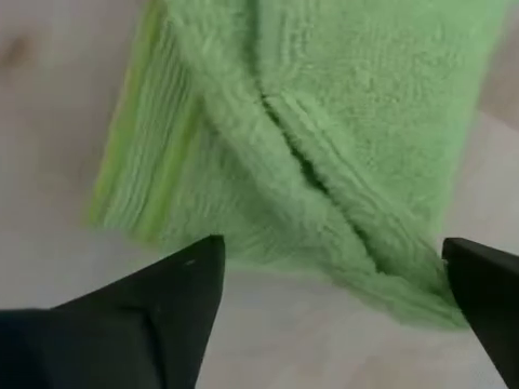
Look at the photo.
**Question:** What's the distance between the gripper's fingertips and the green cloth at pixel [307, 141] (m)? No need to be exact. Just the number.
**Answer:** 0.04

